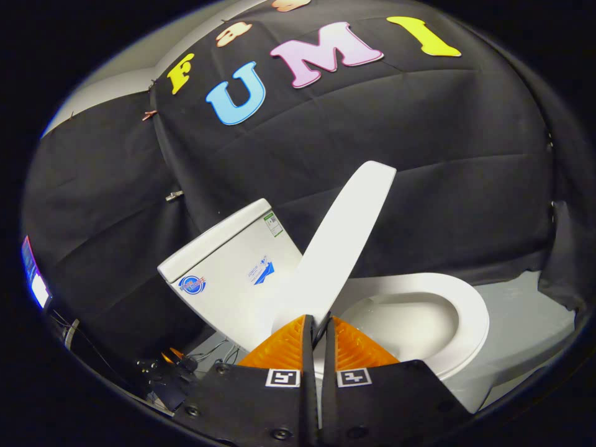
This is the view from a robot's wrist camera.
Identify the one closer to the camera: the spot at pixel [161, 136] or the spot at pixel [440, 114].
=> The spot at pixel [440, 114]
Where in the image do you see the white ceramic tank, and how far from the camera (in cm)?
=> [227, 273], 40.3 centimeters
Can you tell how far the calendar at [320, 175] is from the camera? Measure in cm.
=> Not in view
